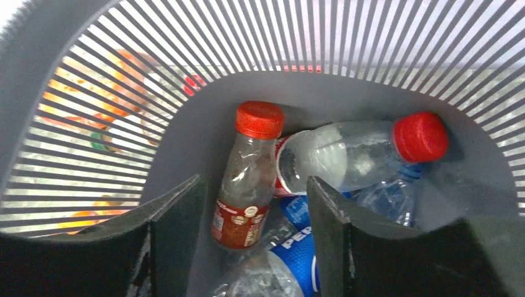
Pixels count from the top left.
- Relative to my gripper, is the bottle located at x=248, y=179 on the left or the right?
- I'd say left.
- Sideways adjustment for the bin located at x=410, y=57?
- About 7.9 centimetres right, I think.
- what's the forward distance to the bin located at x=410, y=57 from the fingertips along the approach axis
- 4.2 centimetres ahead.
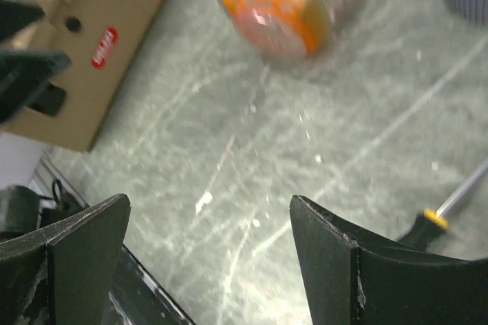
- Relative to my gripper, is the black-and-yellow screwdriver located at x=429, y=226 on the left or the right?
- I'd say right.
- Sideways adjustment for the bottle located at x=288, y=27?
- About 7.1 centimetres right, I think.
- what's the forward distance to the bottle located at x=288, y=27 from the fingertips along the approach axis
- 21.4 centimetres ahead.
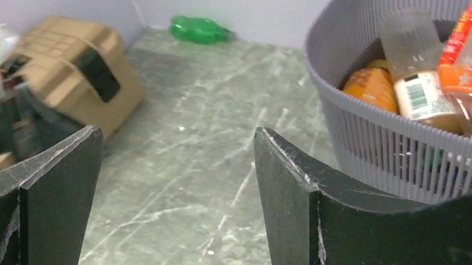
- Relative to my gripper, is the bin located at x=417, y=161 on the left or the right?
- I'd say right.
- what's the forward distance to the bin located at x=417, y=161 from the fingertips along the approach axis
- 5.9 centimetres ahead.
